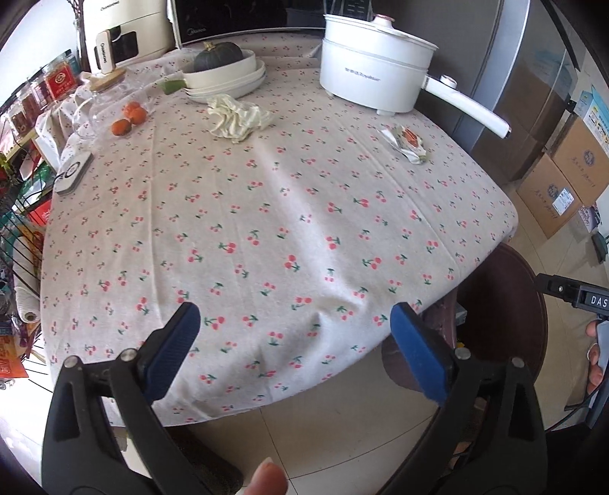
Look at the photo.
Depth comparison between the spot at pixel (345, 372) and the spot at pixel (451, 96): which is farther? The spot at pixel (345, 372).
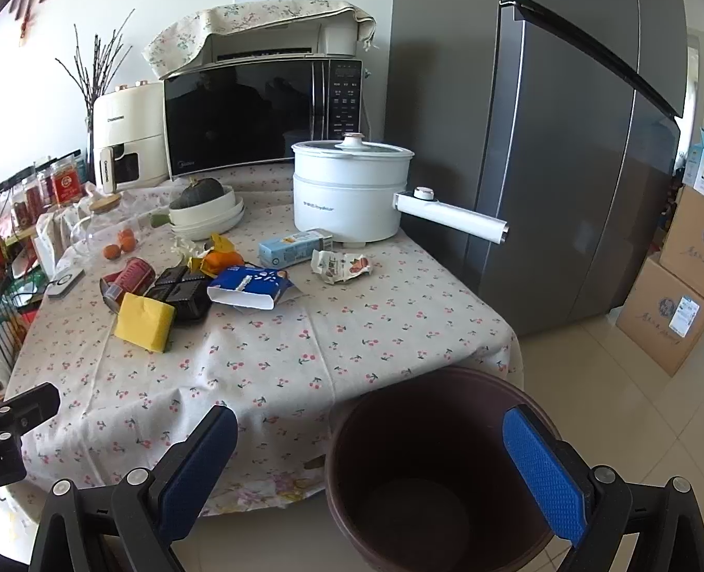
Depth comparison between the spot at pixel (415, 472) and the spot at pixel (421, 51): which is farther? The spot at pixel (421, 51).
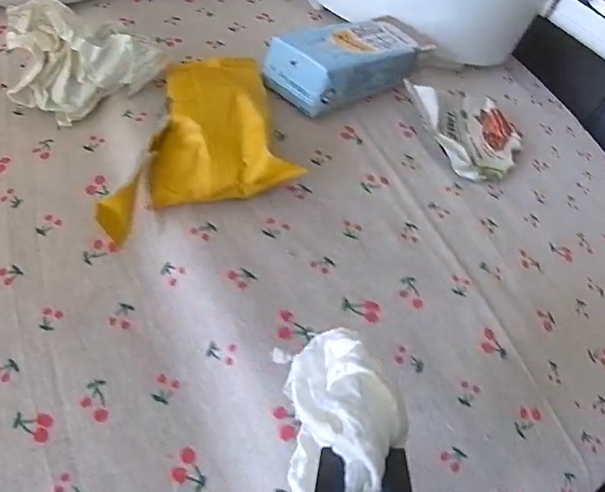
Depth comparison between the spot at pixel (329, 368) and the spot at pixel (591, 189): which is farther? The spot at pixel (591, 189).
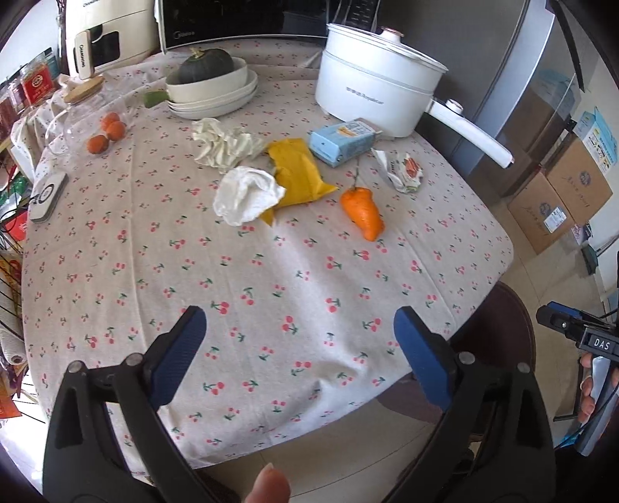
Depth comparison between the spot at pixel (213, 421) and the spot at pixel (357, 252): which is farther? The spot at pixel (357, 252).
